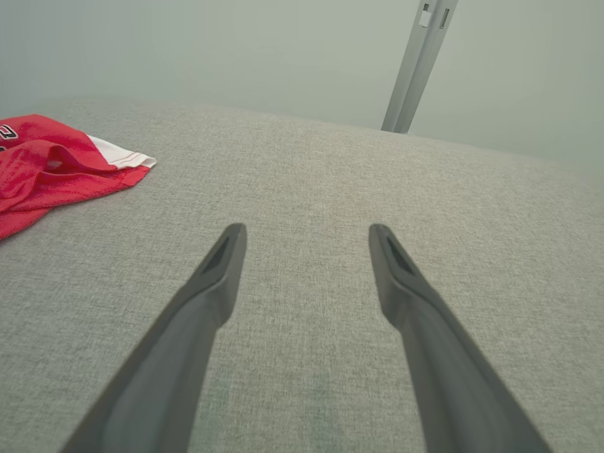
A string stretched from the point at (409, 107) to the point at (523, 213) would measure 41.7 cm.
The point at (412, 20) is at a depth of 50.9 cm.
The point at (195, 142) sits 28.1 cm from the camera.
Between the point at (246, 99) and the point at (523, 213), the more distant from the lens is the point at (246, 99).
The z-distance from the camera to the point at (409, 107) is 61.3 cm.
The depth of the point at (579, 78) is 55.2 cm.
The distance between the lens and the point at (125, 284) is 16.6 cm.
